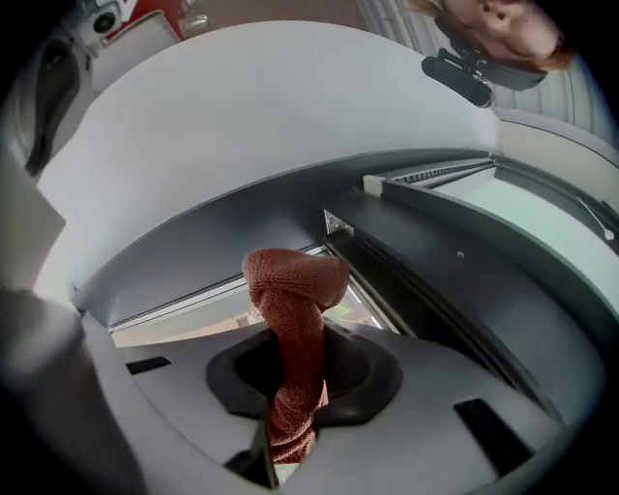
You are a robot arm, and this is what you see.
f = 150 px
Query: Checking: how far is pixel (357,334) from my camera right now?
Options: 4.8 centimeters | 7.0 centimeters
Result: 7.0 centimeters
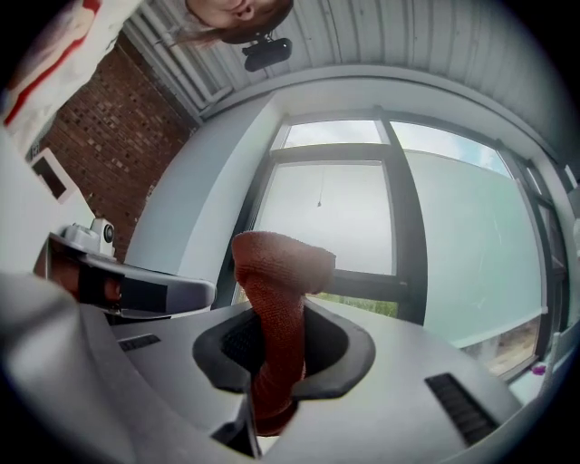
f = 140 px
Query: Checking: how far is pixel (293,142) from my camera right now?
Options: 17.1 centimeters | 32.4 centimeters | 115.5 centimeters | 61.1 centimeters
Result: 115.5 centimeters
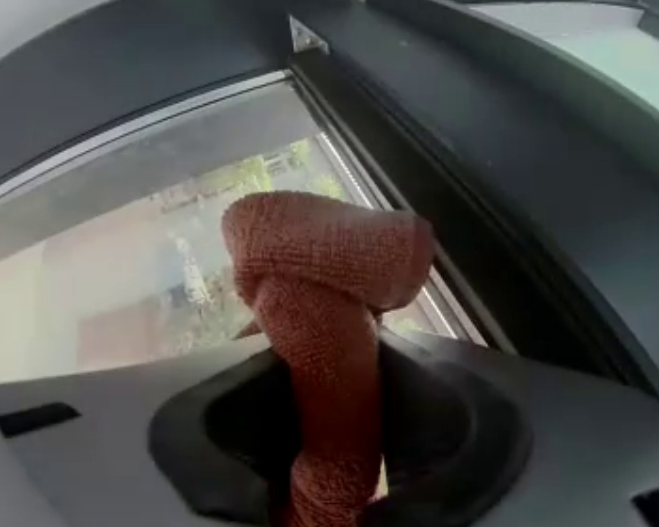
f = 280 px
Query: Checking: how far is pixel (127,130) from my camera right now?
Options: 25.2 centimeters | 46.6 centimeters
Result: 25.2 centimeters
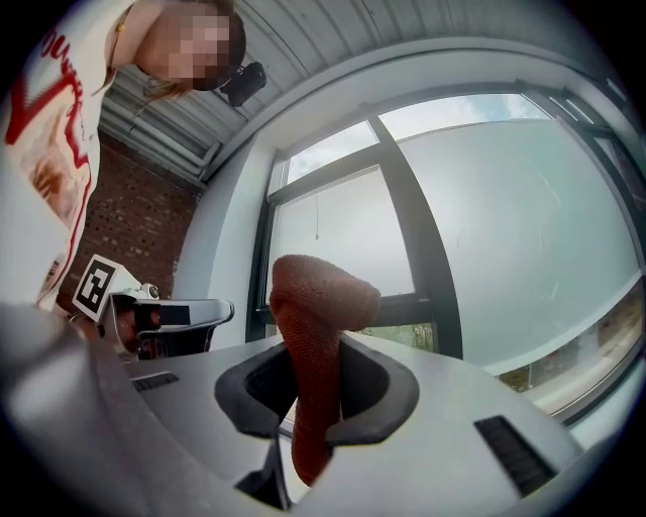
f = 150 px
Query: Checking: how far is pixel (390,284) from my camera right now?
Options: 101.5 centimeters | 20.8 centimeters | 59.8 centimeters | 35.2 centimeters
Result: 59.8 centimeters
